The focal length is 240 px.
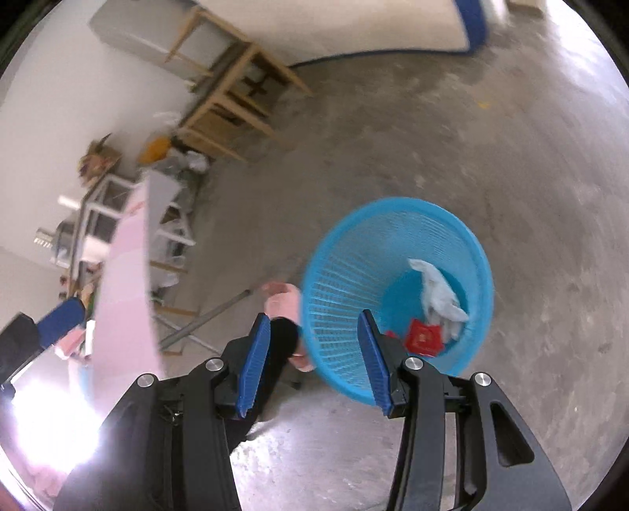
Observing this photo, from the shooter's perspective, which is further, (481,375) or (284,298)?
(284,298)

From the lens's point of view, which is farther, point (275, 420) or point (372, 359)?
point (275, 420)

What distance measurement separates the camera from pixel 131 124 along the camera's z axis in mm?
1531

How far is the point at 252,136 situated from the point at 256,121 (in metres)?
0.501

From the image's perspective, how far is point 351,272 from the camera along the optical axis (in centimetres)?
38.8

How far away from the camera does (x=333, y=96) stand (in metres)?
0.828

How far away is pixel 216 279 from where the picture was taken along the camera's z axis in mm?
992

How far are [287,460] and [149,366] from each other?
573 mm

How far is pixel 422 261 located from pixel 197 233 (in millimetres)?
1296

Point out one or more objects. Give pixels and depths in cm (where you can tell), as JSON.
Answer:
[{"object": "metal rod", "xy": [214, 312]}, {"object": "crumpled white tissue", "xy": [438, 291], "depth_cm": 36.1}, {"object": "red wrapper", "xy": [425, 336], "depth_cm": 34.9}, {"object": "wooden table", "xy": [232, 98]}, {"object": "pink board", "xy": [126, 291], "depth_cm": 22.6}]

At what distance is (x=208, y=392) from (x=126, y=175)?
2.690m

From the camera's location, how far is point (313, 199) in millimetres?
719

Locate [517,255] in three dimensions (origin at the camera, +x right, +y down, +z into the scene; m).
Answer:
(0.368, -0.008, 0.318)

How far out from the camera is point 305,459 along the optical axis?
0.470 metres

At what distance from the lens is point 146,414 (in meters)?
0.045

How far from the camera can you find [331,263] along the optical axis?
36.0 cm

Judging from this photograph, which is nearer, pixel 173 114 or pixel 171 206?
pixel 173 114

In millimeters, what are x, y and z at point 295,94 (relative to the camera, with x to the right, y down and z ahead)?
(-90, -875, 1055)
